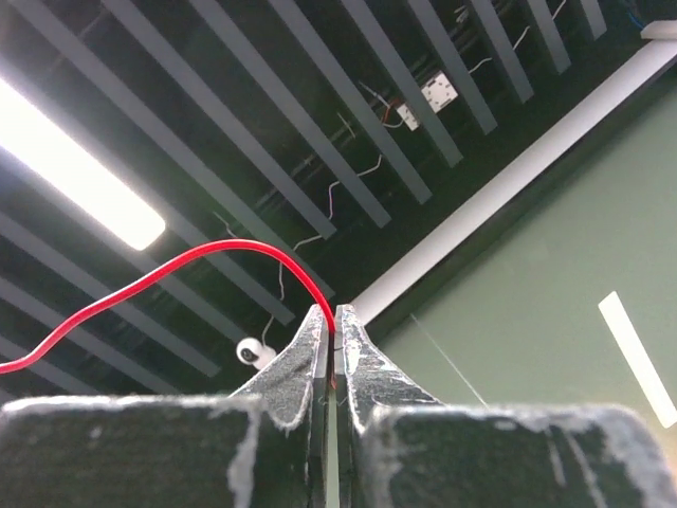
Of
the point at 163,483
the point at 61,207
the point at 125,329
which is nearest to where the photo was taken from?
the point at 163,483

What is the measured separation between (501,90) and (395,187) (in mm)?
485

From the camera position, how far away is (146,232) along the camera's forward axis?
111.0 cm

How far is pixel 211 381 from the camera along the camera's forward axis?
1.504m

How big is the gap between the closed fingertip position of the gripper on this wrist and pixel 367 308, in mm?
1276

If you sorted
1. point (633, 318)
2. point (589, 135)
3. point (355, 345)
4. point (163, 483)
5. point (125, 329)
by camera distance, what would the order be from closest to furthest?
1. point (163, 483)
2. point (355, 345)
3. point (633, 318)
4. point (589, 135)
5. point (125, 329)

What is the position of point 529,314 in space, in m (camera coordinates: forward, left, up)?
(1.218, -0.512, -0.163)

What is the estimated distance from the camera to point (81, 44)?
1046 millimetres

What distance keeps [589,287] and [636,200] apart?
0.298m

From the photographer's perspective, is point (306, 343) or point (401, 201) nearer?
point (306, 343)

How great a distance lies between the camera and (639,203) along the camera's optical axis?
123.5cm

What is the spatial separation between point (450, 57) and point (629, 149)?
0.608 meters

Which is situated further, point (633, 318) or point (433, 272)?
point (433, 272)

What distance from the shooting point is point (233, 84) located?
122.0 centimetres

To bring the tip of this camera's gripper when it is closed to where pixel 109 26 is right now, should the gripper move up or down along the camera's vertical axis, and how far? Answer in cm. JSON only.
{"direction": "up", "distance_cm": 55.6}

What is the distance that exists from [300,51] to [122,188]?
595 millimetres

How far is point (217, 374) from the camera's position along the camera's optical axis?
1507 mm

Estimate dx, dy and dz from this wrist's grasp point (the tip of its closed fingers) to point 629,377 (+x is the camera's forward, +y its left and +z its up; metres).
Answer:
(0.846, -0.645, -0.253)

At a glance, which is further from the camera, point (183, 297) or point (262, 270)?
point (262, 270)

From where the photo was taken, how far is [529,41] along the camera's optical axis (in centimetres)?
147.2

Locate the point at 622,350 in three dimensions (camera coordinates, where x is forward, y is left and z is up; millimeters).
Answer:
(1039, -653, -223)

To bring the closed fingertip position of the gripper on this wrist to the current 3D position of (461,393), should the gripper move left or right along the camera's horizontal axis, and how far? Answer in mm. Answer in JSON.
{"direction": "right", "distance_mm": 322}

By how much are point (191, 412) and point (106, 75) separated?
1261 mm

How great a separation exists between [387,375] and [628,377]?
113.5 cm

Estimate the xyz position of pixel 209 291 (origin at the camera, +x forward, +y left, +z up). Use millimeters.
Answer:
(1445, 406, -119)

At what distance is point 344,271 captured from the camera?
1.490 metres

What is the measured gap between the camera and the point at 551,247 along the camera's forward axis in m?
1.308
